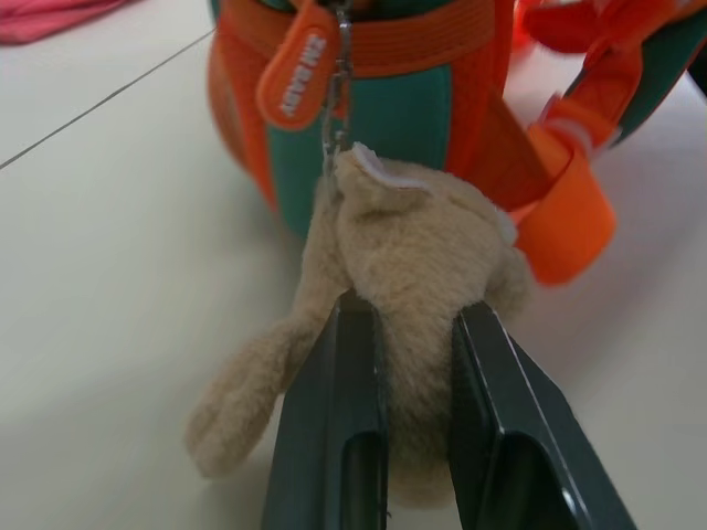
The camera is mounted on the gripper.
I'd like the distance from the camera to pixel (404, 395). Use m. Somewhere near 0.074 m.
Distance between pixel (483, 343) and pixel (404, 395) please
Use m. About 0.016 m, straight-line.
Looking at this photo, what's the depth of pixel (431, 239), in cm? 8.8 cm, roughly.
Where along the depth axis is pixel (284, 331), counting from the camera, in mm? That's 92 mm.
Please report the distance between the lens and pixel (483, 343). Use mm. Pixel (483, 343) sits about 70 mm away.
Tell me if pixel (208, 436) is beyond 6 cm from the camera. yes
